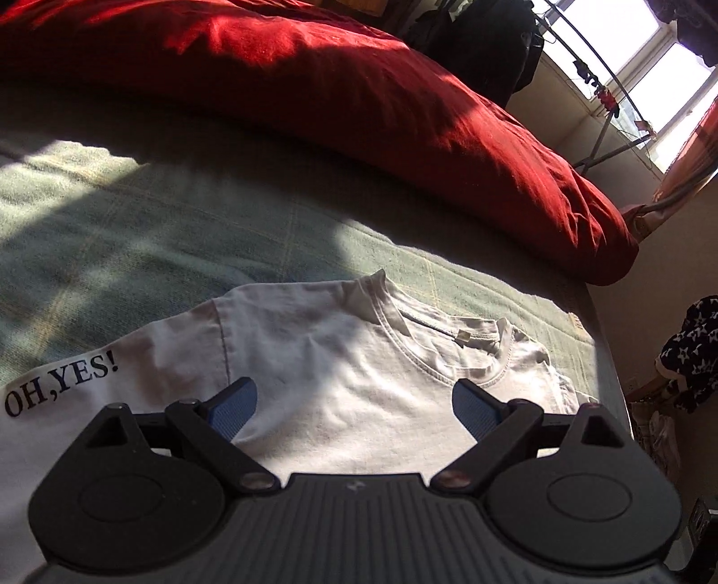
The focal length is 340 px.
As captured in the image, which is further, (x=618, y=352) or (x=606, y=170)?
(x=606, y=170)

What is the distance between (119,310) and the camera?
0.183 metres

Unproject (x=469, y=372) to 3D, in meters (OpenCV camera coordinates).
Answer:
(0.107, 0.065, 0.298)

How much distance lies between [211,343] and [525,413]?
181 mm

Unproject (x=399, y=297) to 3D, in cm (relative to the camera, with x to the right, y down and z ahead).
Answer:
(4.1, -0.6, 31.2)

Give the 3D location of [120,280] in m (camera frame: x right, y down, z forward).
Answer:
(-0.165, -0.016, 0.193)

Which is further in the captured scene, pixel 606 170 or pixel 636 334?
pixel 606 170

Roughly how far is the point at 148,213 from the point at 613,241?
885 mm

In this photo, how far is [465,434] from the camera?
10.24 inches

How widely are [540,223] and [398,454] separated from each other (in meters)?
0.462

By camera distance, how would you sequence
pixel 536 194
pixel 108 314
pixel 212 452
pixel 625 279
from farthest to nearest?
pixel 625 279 > pixel 536 194 > pixel 108 314 > pixel 212 452

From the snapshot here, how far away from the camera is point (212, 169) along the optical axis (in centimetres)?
29.5

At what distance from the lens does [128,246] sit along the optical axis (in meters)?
0.209

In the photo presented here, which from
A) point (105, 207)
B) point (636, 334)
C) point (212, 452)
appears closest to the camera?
point (212, 452)

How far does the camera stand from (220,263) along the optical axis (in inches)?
9.64

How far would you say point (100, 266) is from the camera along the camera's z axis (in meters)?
0.190

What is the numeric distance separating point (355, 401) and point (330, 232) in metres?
0.169

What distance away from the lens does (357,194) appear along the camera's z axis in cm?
38.1

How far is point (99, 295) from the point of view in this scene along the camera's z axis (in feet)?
0.587

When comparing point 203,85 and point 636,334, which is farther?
point 636,334

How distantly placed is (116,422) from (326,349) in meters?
0.174

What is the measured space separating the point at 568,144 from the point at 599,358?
2266 mm

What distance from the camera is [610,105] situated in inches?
59.10
